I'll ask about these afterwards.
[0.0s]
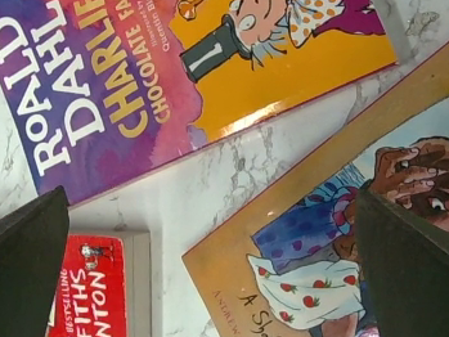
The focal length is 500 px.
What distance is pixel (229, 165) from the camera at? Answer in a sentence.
In camera coordinates, pixel (229, 165) has a depth of 23.2 cm.
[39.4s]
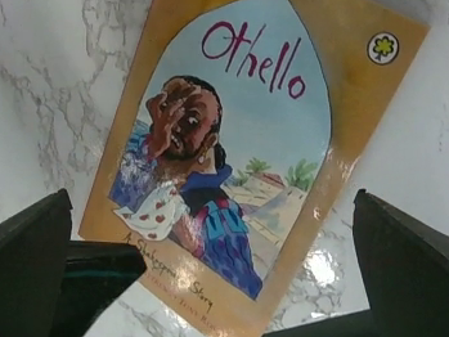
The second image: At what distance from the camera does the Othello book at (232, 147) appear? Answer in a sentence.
The picture puts the Othello book at (232, 147) at a depth of 25.8 cm.
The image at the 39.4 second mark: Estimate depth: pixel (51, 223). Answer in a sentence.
The distance from the camera to pixel (51, 223) is 13.2 cm.
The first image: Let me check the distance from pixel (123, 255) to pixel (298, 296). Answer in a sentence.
The segment joining pixel (123, 255) and pixel (298, 296) has a length of 8.3 cm.
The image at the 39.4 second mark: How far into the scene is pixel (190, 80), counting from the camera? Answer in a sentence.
Along the camera's viewing axis, pixel (190, 80) is 25.8 cm out.
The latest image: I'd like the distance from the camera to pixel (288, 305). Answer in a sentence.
The depth of pixel (288, 305) is 28.7 cm.
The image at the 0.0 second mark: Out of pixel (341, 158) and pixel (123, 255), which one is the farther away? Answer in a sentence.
When pixel (341, 158) and pixel (123, 255) are compared by camera distance, the farther is pixel (123, 255).
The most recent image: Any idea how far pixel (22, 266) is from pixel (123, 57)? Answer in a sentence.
Pixel (123, 57) lies at a distance from pixel (22, 266) of about 18.2 cm.
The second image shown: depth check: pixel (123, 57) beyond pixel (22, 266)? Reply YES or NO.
YES
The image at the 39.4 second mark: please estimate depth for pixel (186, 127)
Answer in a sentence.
The estimated depth of pixel (186, 127) from the camera is 26.6 cm.
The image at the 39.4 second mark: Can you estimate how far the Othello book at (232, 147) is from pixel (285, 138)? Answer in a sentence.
Between pixel (285, 138) and the Othello book at (232, 147), the distance is 3.0 cm.
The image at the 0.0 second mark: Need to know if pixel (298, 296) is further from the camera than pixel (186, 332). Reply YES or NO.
NO
